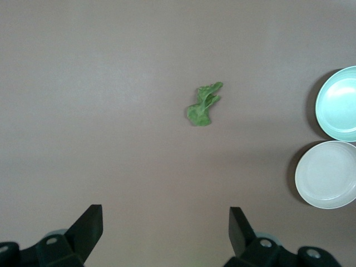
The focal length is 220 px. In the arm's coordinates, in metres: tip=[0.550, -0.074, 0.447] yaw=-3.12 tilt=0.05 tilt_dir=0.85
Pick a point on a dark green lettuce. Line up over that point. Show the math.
Dark green lettuce: pixel (203, 106)
Going straight down, the gripper lands at: (181, 138)
Error right in the image ≈ 0.062 m
Error up in the image ≈ 0.088 m
Image right, in the arm's axes = (cos(yaw), sin(yaw)) = (cos(-3.12), sin(-3.12)) = (-1.000, -0.022)
Image up, in the arm's axes = (-sin(yaw), cos(yaw)) = (0.022, -1.000)
Move = error right * image right + error up * image up = 0.062 * (-1.000, -0.022) + 0.088 * (0.022, -1.000) = (-0.060, -0.089) m
New position = tip + move = (0.550, -0.074) + (-0.060, -0.089) = (0.490, -0.163) m
Length of the move = sqrt((-0.060)^2 + (-0.089)^2) = 0.107 m
Lined up already (within 0.02 m)? 0.107 >= 0.02, so no
